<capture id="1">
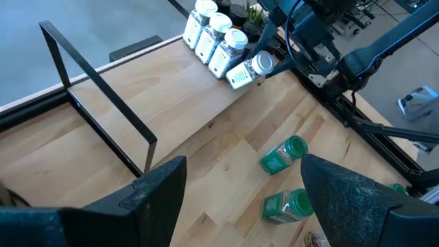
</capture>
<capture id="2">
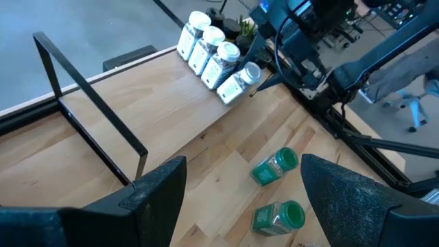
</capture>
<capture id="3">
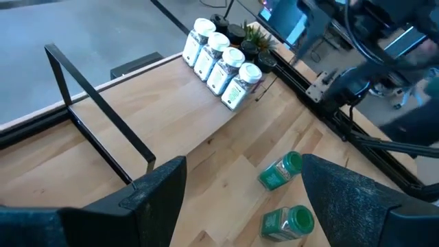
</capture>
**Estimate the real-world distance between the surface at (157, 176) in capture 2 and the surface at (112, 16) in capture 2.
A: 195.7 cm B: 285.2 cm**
A

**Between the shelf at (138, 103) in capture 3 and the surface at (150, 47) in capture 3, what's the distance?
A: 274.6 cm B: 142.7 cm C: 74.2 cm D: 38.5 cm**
B

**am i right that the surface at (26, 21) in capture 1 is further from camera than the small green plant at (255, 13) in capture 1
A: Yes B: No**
A

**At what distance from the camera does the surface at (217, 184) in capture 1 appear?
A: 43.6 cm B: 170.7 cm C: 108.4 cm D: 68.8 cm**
A

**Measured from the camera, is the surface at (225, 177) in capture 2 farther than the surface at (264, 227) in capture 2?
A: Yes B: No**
A

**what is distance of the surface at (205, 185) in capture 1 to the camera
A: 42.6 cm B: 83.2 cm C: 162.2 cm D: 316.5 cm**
A

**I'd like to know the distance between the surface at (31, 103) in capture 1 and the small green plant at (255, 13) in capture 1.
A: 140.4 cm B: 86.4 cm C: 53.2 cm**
C

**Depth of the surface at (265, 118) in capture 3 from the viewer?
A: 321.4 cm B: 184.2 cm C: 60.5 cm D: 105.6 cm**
C

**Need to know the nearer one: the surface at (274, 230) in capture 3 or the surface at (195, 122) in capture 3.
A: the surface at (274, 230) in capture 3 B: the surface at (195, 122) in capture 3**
A

